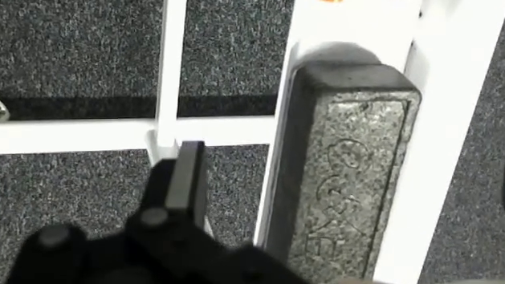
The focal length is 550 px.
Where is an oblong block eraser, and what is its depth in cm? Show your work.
Location: (349, 174)
Edges: (273, 149), (395, 182)
Apparent size = √((395 - 273)² + (182 - 149)²) = 126 px
Real size ≈ 5.8 cm
Distance = focal length × real size / apparent size = 550 × 5.8 / 126 = 25.3 cm
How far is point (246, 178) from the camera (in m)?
1.243
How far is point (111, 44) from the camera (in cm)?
102.0
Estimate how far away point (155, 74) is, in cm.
107.0
